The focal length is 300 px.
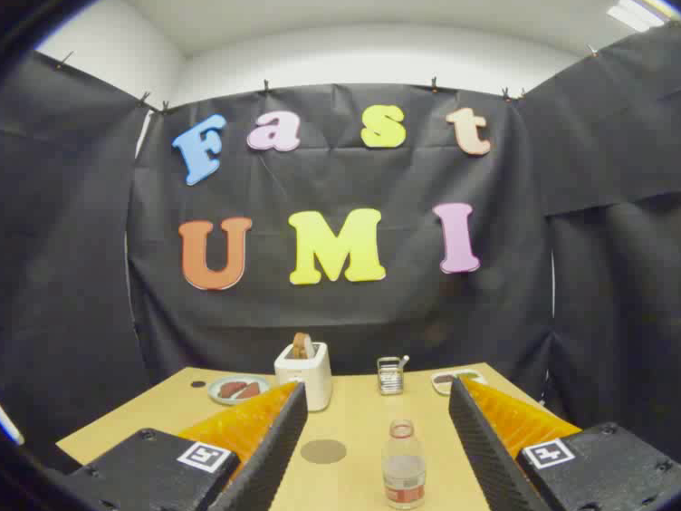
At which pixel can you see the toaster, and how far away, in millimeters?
(306, 373), 672 millimeters

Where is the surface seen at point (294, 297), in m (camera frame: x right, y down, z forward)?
(-0.170, 0.175, 1.074)

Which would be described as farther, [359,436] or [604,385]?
[604,385]

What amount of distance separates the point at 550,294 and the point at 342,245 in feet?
2.921

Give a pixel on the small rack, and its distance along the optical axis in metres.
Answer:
[390,375], 0.771 metres

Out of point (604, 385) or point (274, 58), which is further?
point (274, 58)

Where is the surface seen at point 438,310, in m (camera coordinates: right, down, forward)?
(0.360, 0.231, 1.036)

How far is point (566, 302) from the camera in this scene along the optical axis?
36.48 inches

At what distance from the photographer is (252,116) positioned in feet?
3.951

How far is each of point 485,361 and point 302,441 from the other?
82.2 centimetres

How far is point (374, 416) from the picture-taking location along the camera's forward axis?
0.614 meters

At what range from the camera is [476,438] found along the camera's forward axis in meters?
0.086

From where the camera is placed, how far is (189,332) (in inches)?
42.17

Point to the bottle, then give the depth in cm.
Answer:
(403, 469), 27.0 cm

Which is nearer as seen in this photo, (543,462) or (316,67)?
(543,462)

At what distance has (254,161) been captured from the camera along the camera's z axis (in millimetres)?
1167

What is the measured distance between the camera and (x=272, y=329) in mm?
1058

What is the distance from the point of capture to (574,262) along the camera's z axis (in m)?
0.893

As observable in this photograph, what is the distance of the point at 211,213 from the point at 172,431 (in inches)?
36.98

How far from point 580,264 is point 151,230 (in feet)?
5.845
